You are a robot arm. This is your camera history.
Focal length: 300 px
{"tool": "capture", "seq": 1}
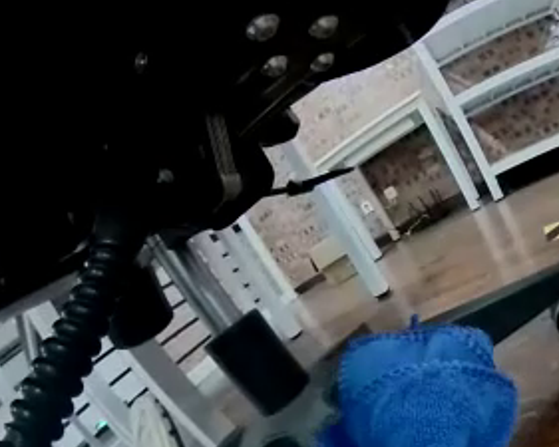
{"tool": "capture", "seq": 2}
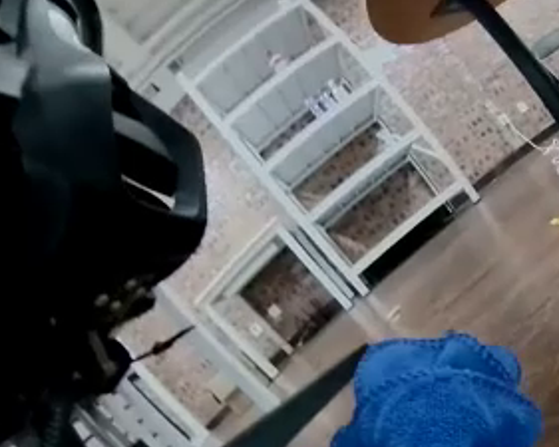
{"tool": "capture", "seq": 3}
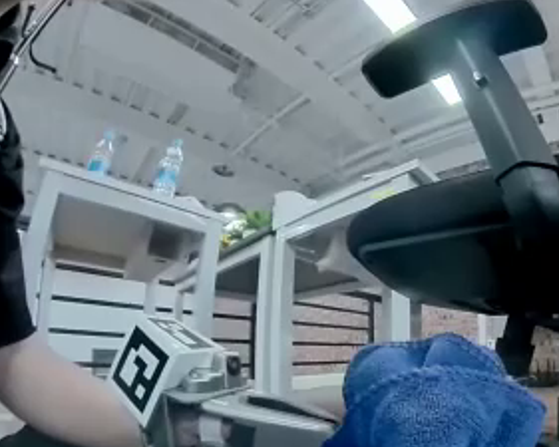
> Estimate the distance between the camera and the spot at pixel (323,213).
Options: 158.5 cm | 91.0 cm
91.0 cm
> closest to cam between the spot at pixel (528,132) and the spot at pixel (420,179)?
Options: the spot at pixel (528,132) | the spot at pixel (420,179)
the spot at pixel (528,132)
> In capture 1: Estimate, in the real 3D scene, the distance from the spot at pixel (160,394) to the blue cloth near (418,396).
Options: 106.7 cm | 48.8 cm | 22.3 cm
48.8 cm
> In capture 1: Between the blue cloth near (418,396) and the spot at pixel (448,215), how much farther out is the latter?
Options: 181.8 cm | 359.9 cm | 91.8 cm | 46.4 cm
181.8 cm
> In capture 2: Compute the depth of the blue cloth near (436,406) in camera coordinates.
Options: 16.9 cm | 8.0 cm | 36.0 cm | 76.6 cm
8.0 cm
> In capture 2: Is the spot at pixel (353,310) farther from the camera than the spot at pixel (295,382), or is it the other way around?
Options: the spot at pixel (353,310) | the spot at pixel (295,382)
the spot at pixel (353,310)
